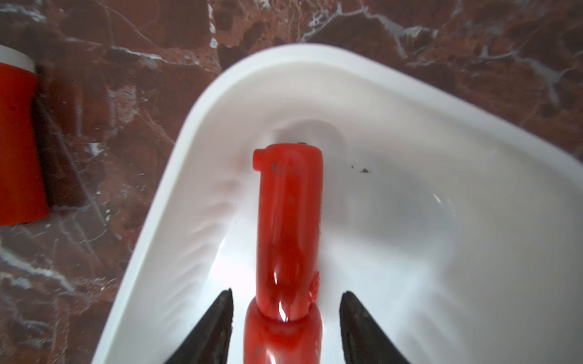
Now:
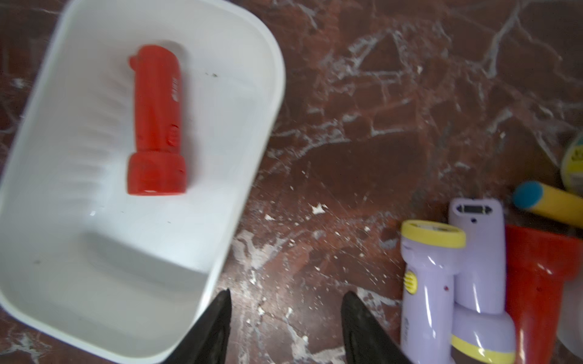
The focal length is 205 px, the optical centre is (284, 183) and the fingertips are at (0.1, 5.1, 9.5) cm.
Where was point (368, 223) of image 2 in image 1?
out of view
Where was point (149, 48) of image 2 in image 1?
[289, 147]
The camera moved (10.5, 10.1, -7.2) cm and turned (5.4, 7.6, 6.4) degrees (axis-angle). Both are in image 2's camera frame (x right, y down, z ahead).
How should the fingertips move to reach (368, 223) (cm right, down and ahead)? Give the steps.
In image 1: out of view, so can't triangulate
Depth ~ 20.5 cm
Right of the camera ~ 8.4 cm
Down from the camera ~ 3.7 cm
From the fingertips = (right, down, depth) - fingertips = (8.4, 3.7, 20.5) - (0.1, 5.1, 9.5) = (8.3, -1.4, 11.0) cm
Between the fingers? no
